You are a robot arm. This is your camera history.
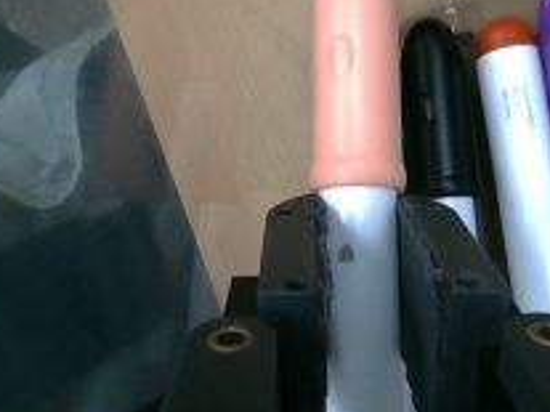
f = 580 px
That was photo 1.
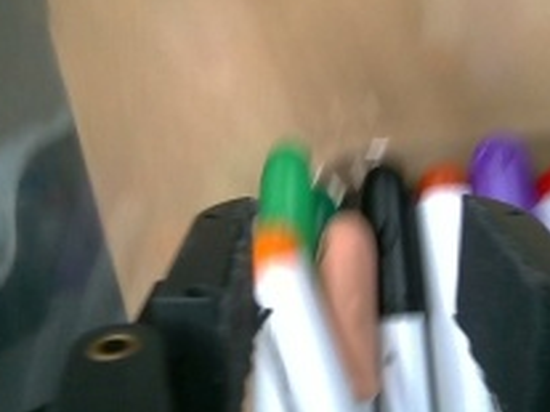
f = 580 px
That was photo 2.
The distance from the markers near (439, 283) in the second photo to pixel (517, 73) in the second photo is 8 cm.
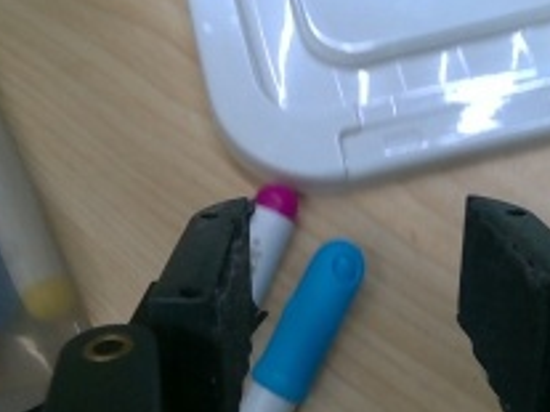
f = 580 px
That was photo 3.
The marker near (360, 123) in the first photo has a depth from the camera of 9 cm.
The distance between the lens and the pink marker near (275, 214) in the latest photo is 18 cm.
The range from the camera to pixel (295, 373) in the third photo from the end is 7 cm.
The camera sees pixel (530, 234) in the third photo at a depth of 8 cm.
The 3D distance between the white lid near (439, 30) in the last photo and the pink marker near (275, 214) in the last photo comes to 8 cm.
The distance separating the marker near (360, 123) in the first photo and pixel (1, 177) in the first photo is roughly 19 cm.
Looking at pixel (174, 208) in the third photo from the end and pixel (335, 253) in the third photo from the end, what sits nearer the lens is pixel (335, 253) in the third photo from the end.
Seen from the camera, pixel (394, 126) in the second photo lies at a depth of 19 cm.
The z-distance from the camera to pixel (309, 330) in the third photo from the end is 7 cm.
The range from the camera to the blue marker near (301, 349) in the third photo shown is 16 cm.
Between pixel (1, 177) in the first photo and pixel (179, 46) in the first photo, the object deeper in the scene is pixel (1, 177) in the first photo.
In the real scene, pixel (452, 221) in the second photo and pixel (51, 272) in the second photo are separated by 15 cm, point to point.
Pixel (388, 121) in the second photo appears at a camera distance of 19 cm.
